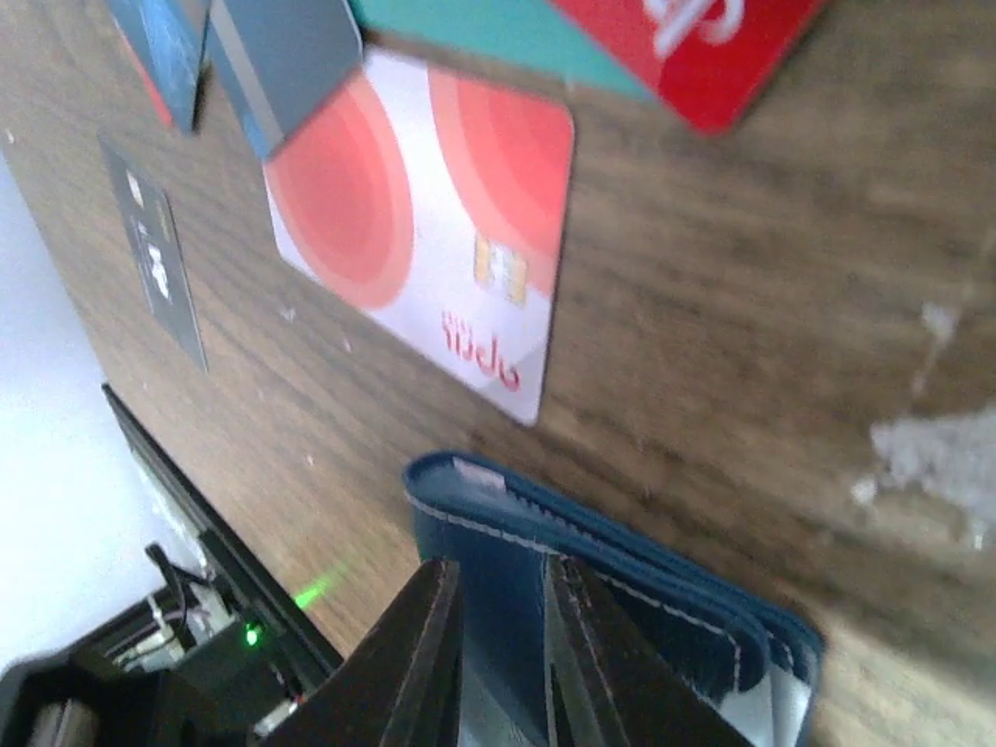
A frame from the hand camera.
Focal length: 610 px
How far is the grey Vip card at <143, 203> laterally from where the fingertips are? (Unit: cm)
12.9cm left
I'd like the distance from the camera to the white-and-red card at <707, 55>. (Unit: cm)
~6.0cm
In this wrist-cam shot, is the white-and-red card at <707, 55> right of the fingers?
yep
How far must you still advance to be level with the grey Vip card at <143, 203>? (Unit: cm)
~14.8cm
